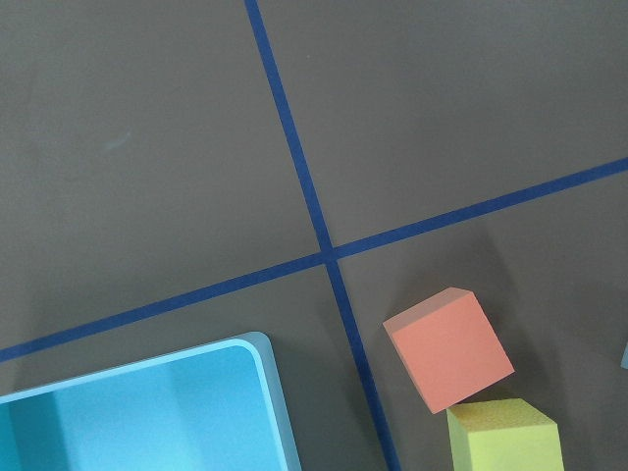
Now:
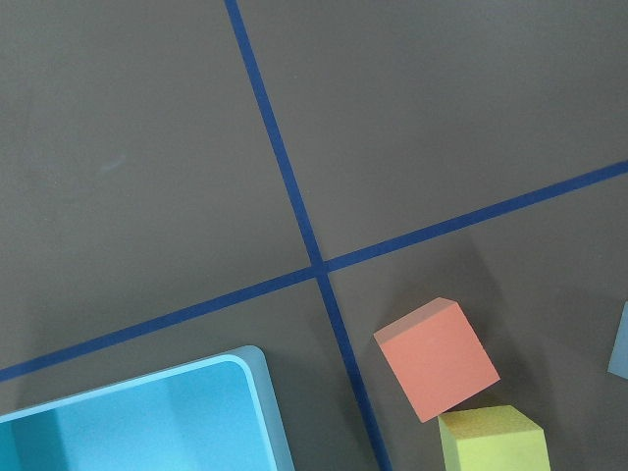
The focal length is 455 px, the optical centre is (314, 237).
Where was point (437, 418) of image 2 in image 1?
[446, 410]
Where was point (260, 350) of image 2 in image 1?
[266, 337]
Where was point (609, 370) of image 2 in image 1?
[622, 365]
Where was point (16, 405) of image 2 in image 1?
[14, 387]
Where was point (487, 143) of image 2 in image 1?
[505, 130]
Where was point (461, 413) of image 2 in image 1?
[471, 405]
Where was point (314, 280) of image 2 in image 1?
[323, 266]
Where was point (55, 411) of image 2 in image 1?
[54, 394]
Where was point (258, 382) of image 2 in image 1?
[266, 368]
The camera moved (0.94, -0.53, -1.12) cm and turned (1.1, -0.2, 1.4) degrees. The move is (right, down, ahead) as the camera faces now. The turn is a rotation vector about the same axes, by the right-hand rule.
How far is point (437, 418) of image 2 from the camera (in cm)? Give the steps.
In image 1: (446, 410)
Lens distortion: small
Corrected for the turn = (446, 410) rotated by (-1.1, 0.2, -1.4) degrees = (453, 417)
Shift in x = 453 - 437 = 16 px
Pixels from centre = 453 - 314 = 139 px
Depth = (focal length * move right - pixels from centre * move ahead) / shift = (455 * 0.94 - 139 * (-1.12)) / 16 = (427.7 - (-155.68)) / 16 = 583.38 / 16 = 36.5 cm
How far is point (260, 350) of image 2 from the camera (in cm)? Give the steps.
In image 1: (266, 337)
Lens distortion: small
Corrected for the turn = (266, 337) rotated by (-1.1, 0.2, -1.4) degrees = (270, 347)
Shift in x = 270 - 260 = 10 px
Pixels from centre = 270 - 314 = -44 px
Depth = (focal length * move right - pixels from centre * move ahead) / shift = (455 * 0.94 - (-44) * (-1.12)) / 10 = (427.7 - 49.28) / 10 = 378.42 / 10 = 37.8 cm
